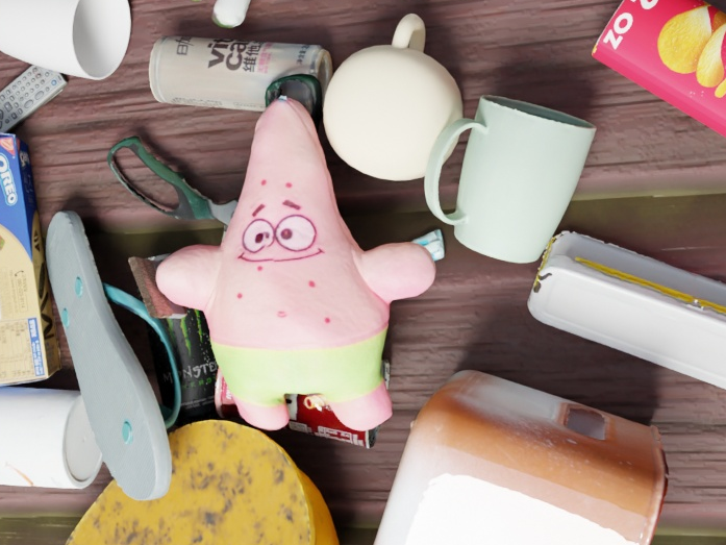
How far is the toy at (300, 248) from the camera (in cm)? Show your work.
Endpoints: (277, 99), (365, 430)
Real size ≈ 23.8 cm
Apparent size = √((365 - 277)² + (430 - 99)²) = 342 px
Focal length ≈ 960 px
Depth = focal length × real size / apparent size = 960 × 23.8 / 342 = 66.8 cm
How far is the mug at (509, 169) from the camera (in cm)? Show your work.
Endpoints: (528, 103), (473, 251)
Real size ≈ 11.1 cm
Apparent size = √((528 - 473)² + (251 - 103)²) = 158 px
Depth = focal length × real size / apparent size = 960 × 11.1 / 158 = 67.4 cm
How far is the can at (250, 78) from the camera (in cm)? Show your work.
Endpoints: (148, 67), (329, 80)
Real size ≈ 14.2 cm
Apparent size = √((329 - 148)² + (80 - 67)²) = 181 px
Depth = focal length × real size / apparent size = 960 × 14.2 / 181 = 75.3 cm
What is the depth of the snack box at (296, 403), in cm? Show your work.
Endpoints: (214, 392), (378, 428)
Real size ≈ 13.0 cm
Apparent size = √((378 - 214)² + (428 - 392)²) = 168 px
Depth = focal length × real size / apparent size = 960 × 13.0 / 168 = 74.3 cm
